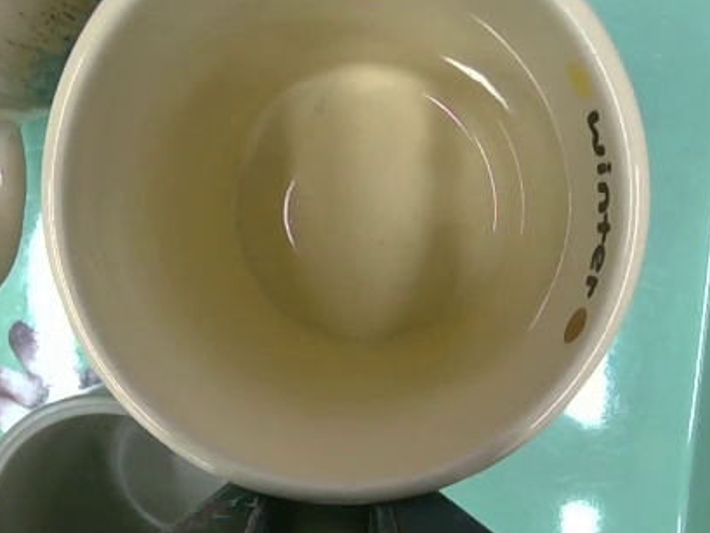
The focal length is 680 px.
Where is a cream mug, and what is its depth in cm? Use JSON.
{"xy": [346, 172], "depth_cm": 13.5}
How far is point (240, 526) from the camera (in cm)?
9.4
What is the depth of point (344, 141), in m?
0.133
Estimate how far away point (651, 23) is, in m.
0.167
